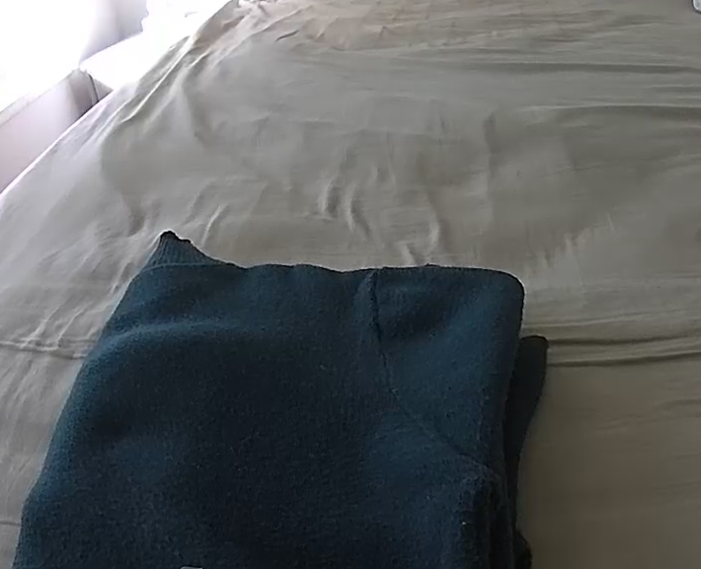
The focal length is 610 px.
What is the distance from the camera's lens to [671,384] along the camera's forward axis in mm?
307

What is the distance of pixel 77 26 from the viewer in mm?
1912

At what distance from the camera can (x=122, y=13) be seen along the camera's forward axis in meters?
2.166

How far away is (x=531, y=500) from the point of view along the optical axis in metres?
0.269

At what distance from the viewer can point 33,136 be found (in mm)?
1622

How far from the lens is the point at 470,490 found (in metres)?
0.233

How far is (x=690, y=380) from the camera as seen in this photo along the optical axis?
307mm

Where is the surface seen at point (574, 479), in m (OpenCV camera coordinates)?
(0.109, 0.095, 0.273)

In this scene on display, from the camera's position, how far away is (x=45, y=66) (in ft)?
6.459

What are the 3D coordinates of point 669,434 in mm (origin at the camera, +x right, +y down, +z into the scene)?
(167, 76, 281)

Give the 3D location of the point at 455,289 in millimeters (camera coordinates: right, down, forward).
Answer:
(61, 3, 350)

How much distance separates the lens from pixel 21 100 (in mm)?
1770
